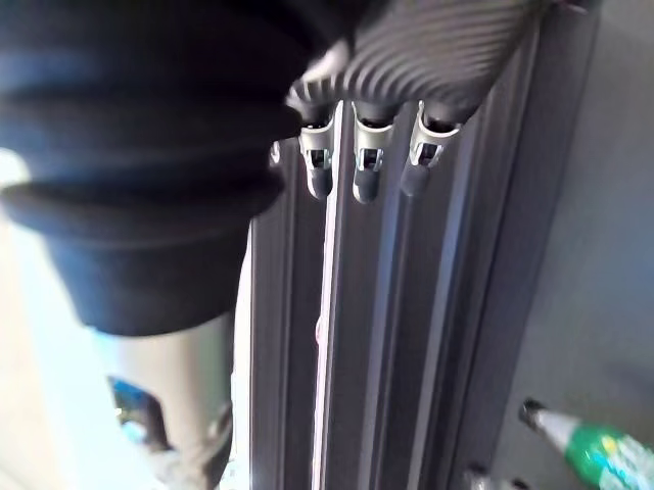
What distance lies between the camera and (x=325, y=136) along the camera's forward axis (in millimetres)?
138

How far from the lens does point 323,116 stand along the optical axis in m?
0.120

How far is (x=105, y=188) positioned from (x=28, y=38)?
0.021 meters

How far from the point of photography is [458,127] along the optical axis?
114mm

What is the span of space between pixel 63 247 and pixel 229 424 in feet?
0.190

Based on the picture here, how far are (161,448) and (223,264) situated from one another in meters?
0.046

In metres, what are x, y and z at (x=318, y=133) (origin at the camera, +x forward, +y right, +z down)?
(0.133, 0.000, -0.053)

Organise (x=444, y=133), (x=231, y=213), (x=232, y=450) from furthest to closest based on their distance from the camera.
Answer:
(x=444, y=133), (x=232, y=450), (x=231, y=213)

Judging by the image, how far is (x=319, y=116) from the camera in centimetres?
11.9

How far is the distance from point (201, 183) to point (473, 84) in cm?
7.3

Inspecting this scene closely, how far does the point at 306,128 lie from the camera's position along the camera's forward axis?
0.420 feet

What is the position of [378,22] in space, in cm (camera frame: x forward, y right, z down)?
(6.3, 1.2, -4.7)

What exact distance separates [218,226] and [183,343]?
0.028m

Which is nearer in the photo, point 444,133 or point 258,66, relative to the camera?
point 258,66

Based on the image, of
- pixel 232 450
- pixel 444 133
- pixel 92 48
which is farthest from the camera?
pixel 444 133

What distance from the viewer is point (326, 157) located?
0.507 feet

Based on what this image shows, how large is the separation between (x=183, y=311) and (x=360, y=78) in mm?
67

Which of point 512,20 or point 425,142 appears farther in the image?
point 425,142

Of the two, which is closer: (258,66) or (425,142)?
(258,66)

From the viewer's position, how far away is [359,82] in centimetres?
7.5

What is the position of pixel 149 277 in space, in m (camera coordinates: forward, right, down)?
(0.058, -0.032, 0.004)

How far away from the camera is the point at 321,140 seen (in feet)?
0.454

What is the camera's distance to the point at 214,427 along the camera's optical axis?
0.077 m
